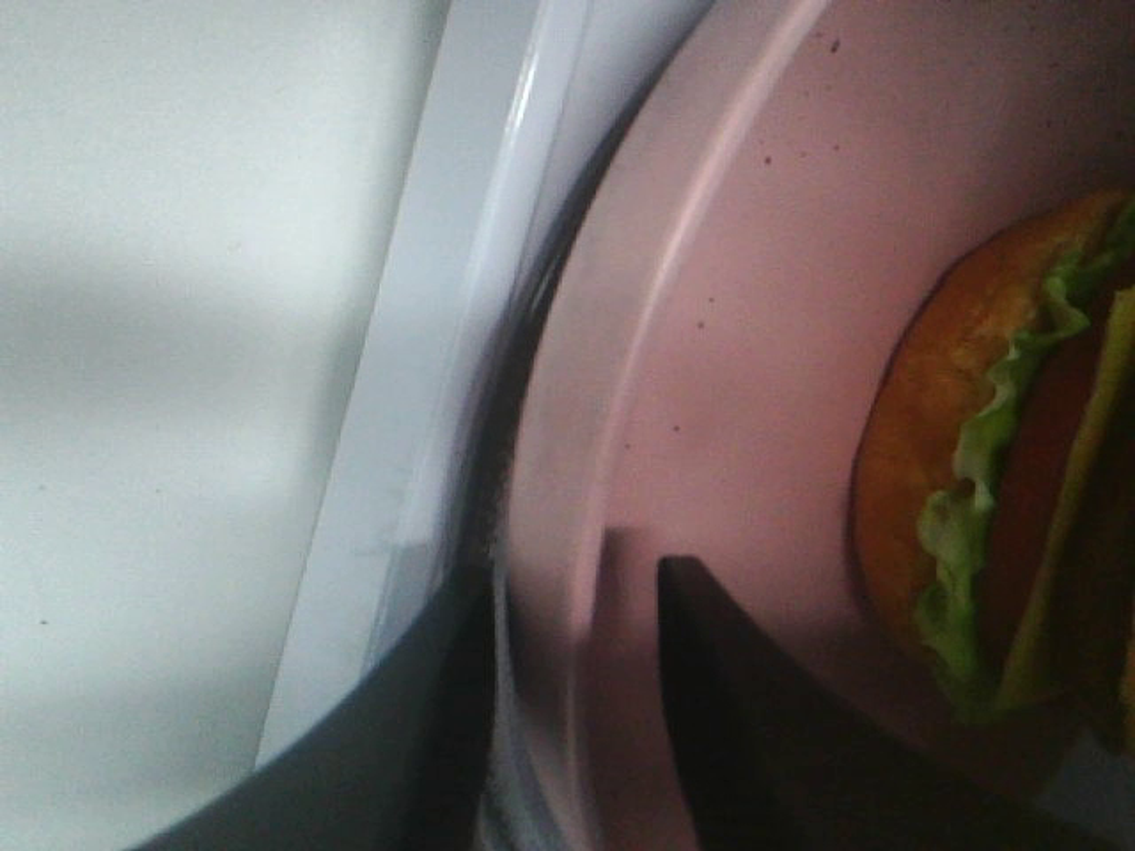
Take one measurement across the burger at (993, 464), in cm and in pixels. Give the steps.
True size ≈ 9.5 cm
Edges: (993, 236), (993, 718)
Size in pixels = 718 - 236 = 482 px
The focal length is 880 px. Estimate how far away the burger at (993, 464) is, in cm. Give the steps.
Depth = focal length · true size / size in pixels = 880 · 9.5 / 482 = 17.3 cm
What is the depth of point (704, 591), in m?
0.108
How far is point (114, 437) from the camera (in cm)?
15.5
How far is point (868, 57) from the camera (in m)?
0.153
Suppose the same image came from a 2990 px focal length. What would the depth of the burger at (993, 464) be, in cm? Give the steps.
Depth = focal length · true size / size in pixels = 2990 · 9.5 / 482 = 58.9 cm
